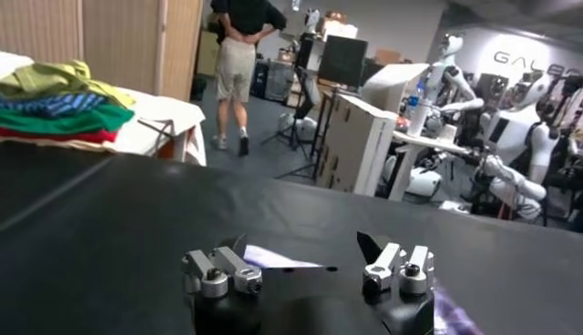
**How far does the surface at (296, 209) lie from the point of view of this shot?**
22.2 inches

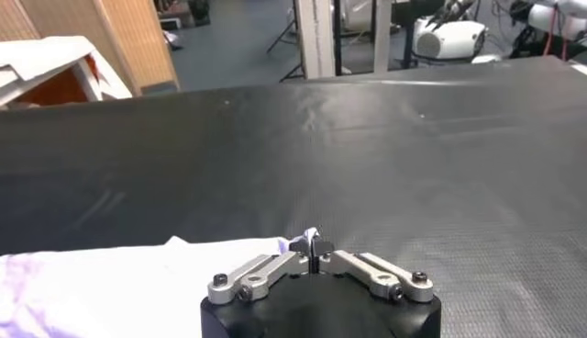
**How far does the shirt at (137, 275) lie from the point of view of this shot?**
9.6 inches

